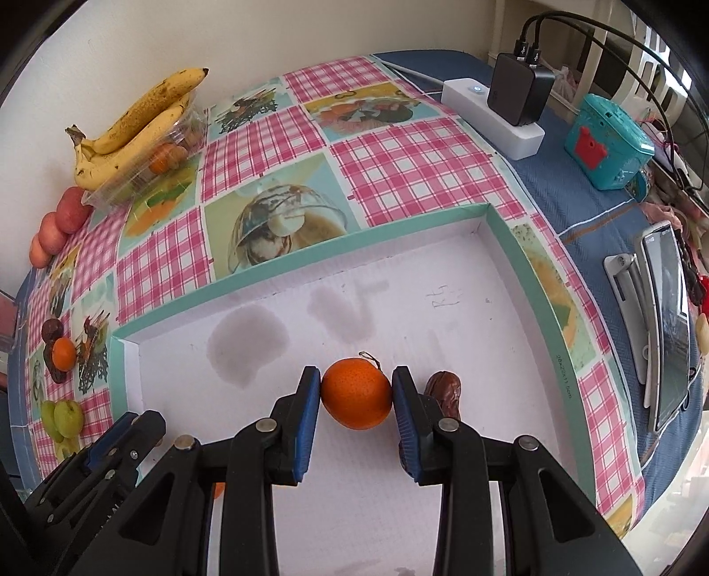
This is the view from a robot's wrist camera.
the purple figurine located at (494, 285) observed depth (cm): Not in this picture
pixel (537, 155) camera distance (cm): 19.5
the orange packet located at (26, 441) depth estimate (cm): No orange packet in view
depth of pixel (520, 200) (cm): 17.7
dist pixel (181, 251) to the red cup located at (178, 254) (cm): Not in the image
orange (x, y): (356, 394)
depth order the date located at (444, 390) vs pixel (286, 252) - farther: pixel (286, 252)
